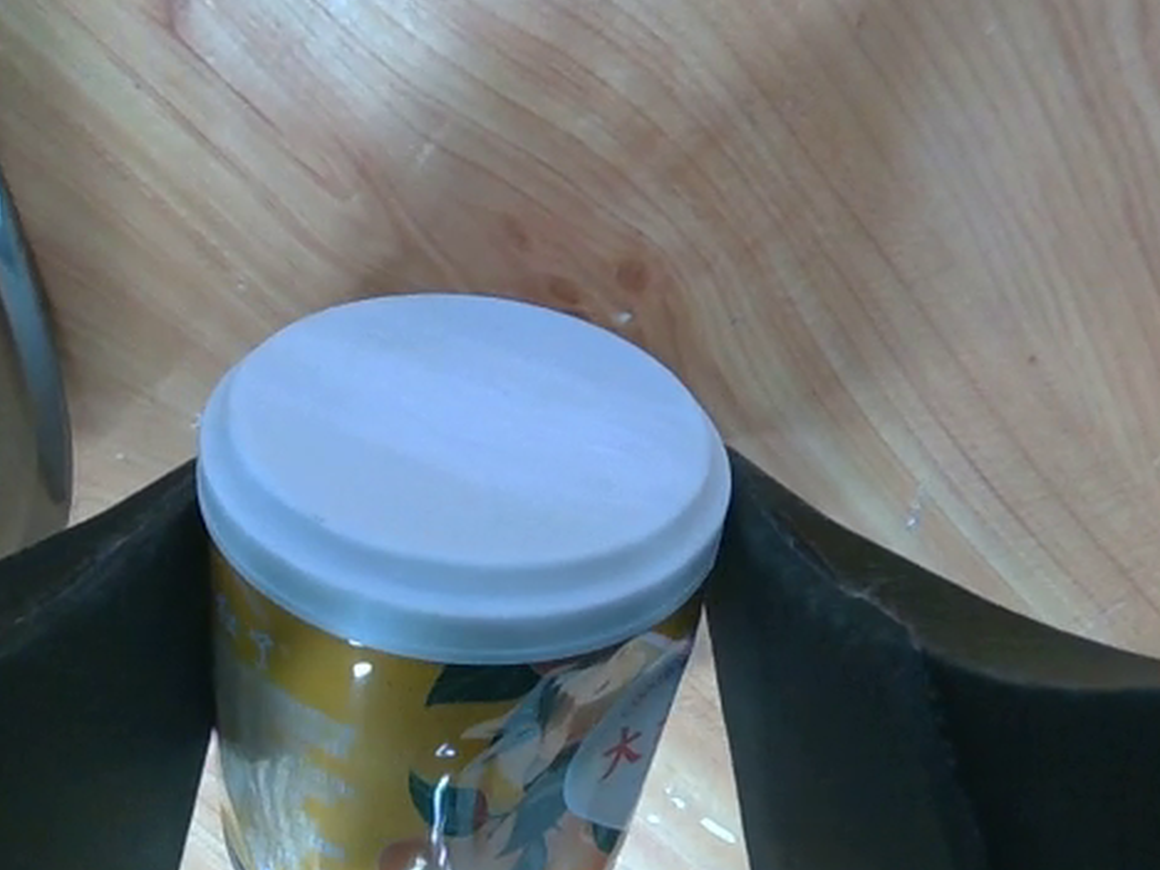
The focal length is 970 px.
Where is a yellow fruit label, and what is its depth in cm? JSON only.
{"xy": [410, 799], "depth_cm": 10.8}
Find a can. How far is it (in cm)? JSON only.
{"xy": [464, 494], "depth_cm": 10.8}
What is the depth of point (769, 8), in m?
0.13
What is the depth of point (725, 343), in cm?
15.0
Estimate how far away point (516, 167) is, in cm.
14.2
